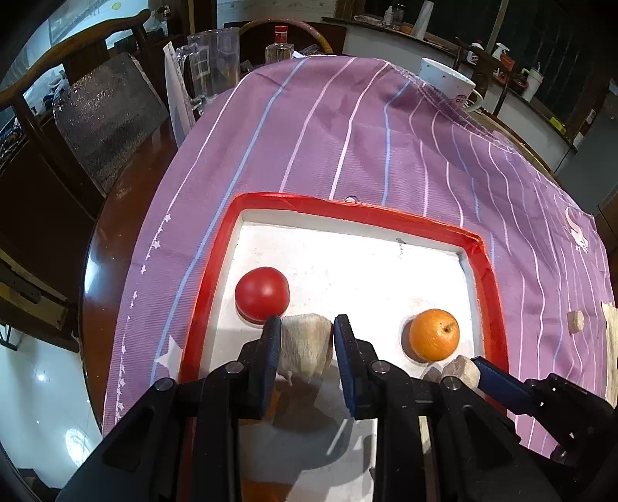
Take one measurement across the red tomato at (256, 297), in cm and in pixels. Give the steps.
True size: about 3.4 cm
Edge pixels: (236, 307), (288, 282)
Apparent size = sqrt((288 - 236)^2 + (307 - 282)^2) = 58 px
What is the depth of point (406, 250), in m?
0.179
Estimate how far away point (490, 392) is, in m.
0.095
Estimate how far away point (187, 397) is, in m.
0.064
